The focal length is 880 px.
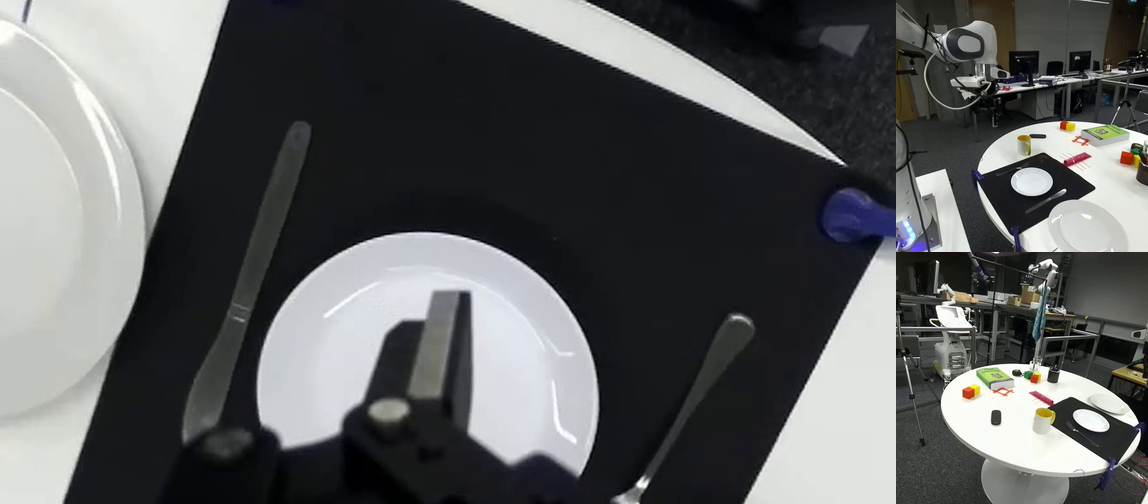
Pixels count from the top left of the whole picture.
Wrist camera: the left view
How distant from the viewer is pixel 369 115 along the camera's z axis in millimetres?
482

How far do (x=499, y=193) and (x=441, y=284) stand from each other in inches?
2.38

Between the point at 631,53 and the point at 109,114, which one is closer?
the point at 631,53

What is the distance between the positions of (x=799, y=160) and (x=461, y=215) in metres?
0.18

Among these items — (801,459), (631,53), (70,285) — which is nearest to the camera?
(631,53)

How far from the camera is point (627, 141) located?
0.46 meters

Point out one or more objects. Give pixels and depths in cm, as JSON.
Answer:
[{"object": "black placemat", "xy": [496, 127], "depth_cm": 47.2}, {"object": "worktop", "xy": [550, 13], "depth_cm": 45.6}]

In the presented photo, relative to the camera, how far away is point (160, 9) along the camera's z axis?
48.9 cm

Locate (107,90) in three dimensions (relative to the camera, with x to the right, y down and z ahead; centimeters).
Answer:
(-18.7, -9.0, 50.4)

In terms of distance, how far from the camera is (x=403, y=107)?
0.48 meters

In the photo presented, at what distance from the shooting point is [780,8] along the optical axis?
3.356ft

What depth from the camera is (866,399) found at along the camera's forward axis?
18.68 inches

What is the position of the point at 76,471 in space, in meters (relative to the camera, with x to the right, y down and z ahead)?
(-0.222, 0.132, 0.563)

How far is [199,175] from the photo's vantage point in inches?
19.92

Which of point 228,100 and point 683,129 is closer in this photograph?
point 683,129

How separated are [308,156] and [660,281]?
20.6 centimetres

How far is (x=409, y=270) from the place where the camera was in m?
0.49

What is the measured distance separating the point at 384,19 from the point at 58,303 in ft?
0.82
